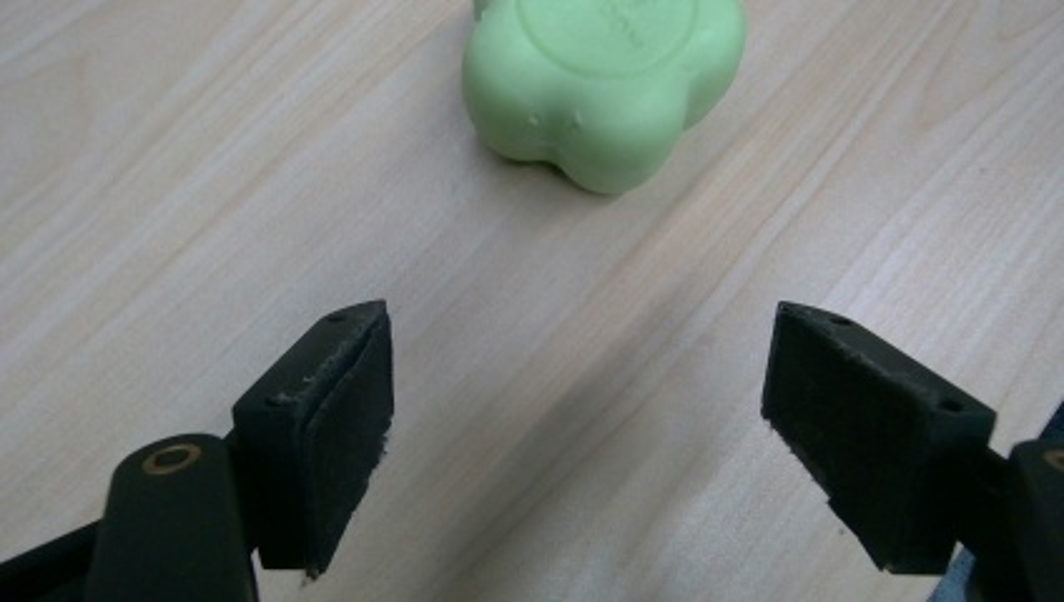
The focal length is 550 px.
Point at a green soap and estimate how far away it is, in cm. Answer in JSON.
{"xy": [595, 73], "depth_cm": 11.2}
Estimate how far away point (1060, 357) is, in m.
0.140
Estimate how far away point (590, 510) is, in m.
0.129
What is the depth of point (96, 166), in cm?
14.3
